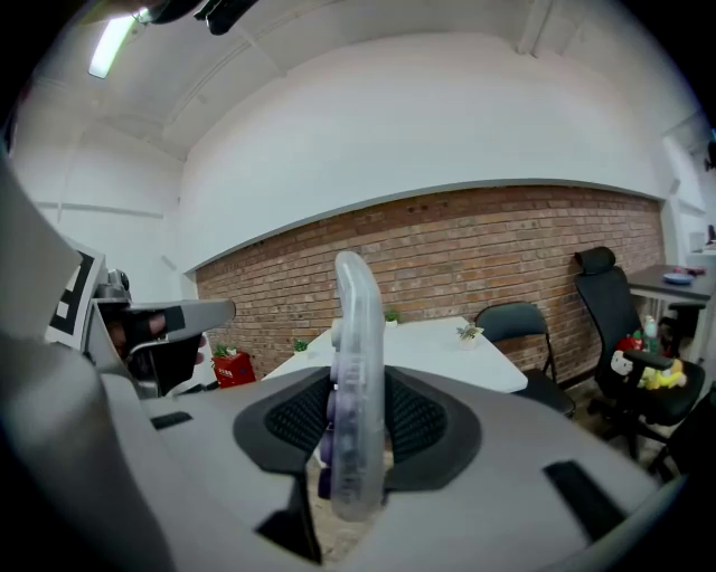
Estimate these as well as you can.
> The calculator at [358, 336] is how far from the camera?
98 mm
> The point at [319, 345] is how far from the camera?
793 mm
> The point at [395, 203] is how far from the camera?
871 mm
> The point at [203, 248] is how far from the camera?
1197 mm
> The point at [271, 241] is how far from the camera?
1126 mm
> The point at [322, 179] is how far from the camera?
827 mm
